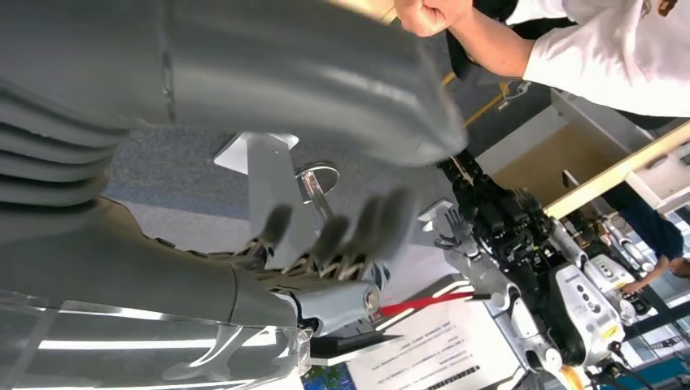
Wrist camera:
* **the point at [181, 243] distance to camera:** 2.09 meters
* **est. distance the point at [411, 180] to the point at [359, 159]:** 0.74 meters
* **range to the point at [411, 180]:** 2.78 meters
